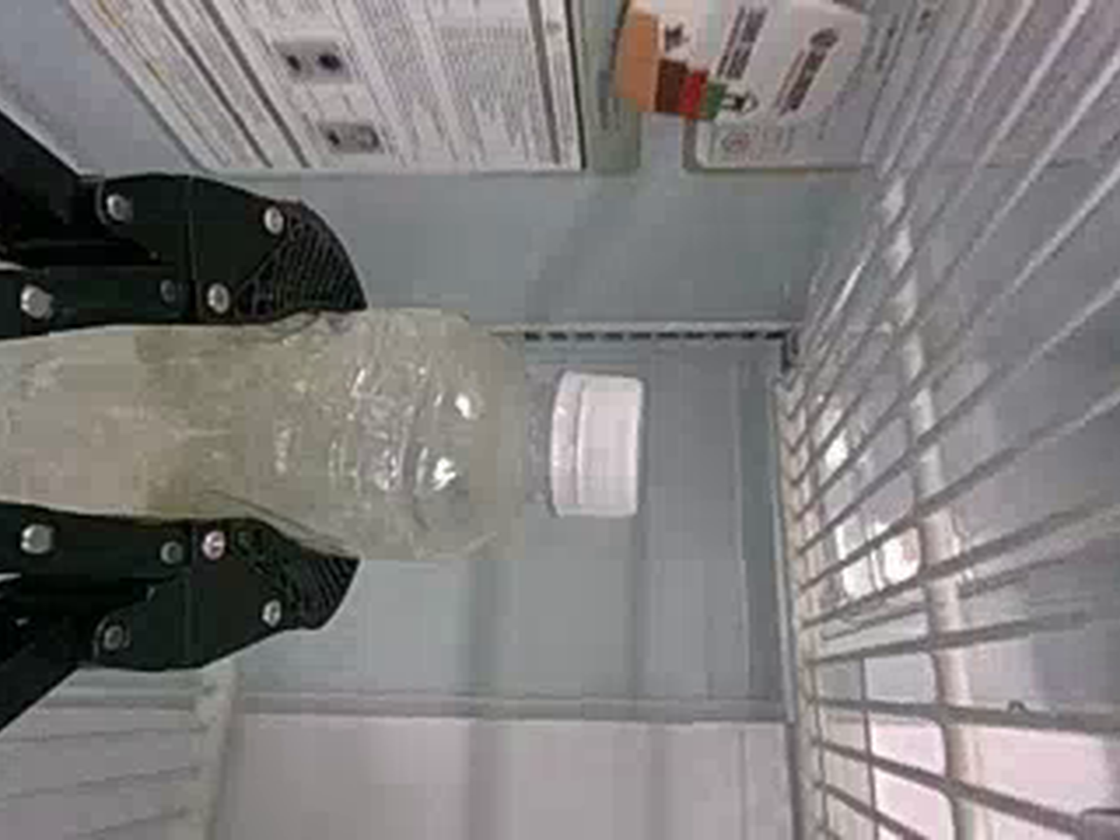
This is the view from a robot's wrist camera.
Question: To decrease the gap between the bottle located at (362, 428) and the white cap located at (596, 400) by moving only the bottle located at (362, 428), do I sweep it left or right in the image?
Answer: right

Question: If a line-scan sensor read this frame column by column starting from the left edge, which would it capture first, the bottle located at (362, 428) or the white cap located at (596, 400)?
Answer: the bottle

